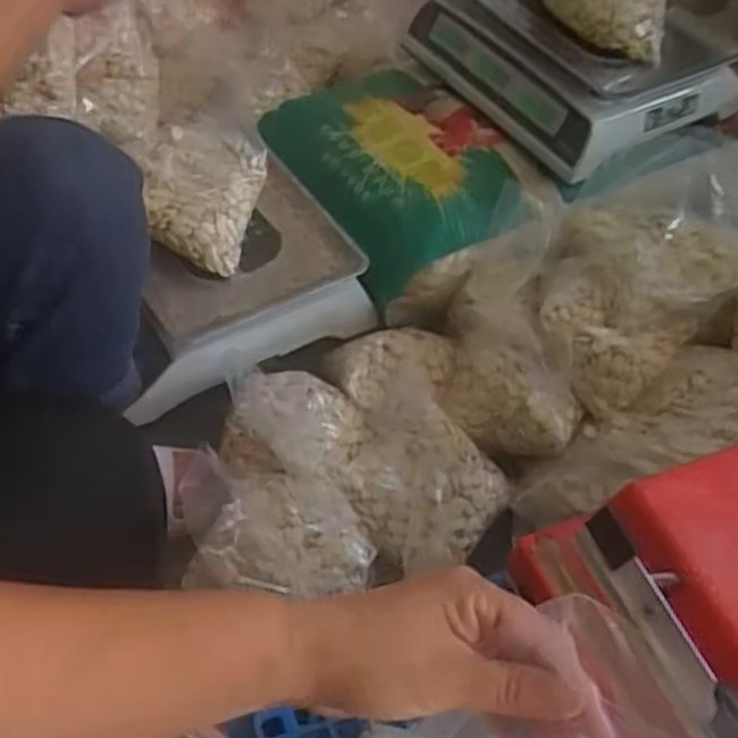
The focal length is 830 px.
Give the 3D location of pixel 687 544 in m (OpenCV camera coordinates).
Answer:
(0.169, 0.093, 0.446)

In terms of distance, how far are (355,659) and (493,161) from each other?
2.757ft

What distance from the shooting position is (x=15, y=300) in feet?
1.683

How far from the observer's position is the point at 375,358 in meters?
0.939

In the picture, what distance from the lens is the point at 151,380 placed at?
2.848ft

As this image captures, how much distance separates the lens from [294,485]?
2.706 ft

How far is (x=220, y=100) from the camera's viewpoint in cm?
120.0

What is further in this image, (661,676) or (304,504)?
(304,504)

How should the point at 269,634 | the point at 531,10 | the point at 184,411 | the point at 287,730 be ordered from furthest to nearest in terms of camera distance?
1. the point at 531,10
2. the point at 184,411
3. the point at 287,730
4. the point at 269,634

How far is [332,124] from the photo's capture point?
108.7cm

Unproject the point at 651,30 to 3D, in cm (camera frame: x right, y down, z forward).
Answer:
(32.3, -38.8, 101.2)

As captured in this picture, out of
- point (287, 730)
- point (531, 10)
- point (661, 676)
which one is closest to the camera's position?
point (661, 676)

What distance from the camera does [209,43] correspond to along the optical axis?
4.208 feet

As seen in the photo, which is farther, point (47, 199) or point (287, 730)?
point (47, 199)

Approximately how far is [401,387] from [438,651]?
1.886 feet

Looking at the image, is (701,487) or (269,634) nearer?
(269,634)

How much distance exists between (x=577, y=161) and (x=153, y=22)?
0.663 m

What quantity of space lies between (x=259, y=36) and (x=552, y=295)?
26.75 inches

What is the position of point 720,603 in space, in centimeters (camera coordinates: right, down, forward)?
(17.9, 12.0, 42.7)

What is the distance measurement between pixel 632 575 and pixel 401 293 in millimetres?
597

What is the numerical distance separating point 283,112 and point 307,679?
97.4cm

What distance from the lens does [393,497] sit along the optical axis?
83.6 centimetres

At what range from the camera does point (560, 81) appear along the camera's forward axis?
105.8 cm
